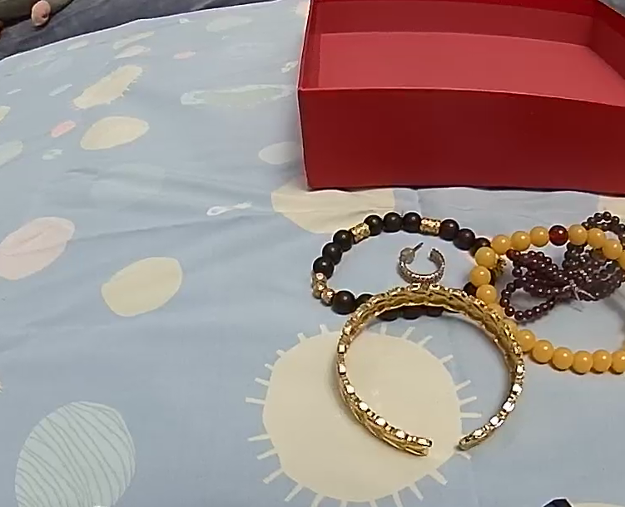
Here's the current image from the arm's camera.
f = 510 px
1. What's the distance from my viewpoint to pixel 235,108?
~31.0 centimeters
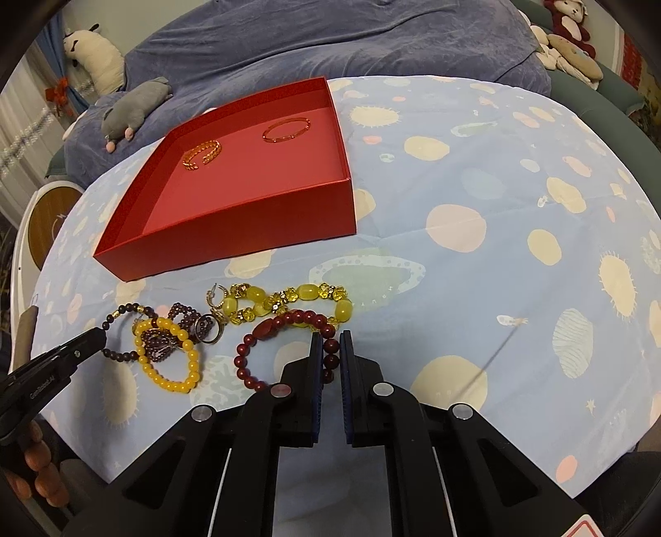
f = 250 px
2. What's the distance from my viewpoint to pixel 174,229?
~15.1 centimeters
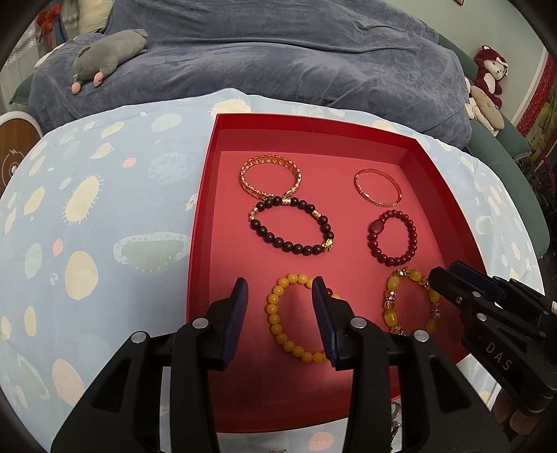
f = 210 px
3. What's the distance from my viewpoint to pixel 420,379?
~4.3 centimeters
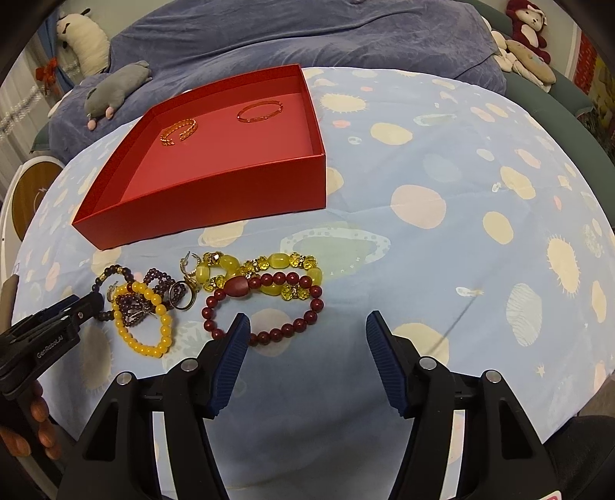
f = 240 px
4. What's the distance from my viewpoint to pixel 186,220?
~16.7 centimeters
